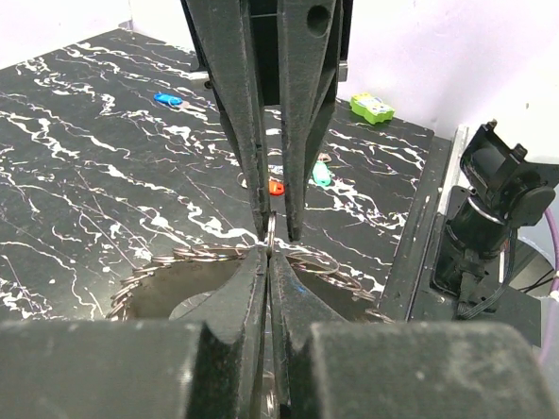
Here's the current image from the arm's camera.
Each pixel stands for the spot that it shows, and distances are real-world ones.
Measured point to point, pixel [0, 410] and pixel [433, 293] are 42.6 centimeters apart.
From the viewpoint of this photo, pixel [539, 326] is 38.5 centimeters away.
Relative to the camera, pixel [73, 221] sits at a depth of 40.4 centimeters.
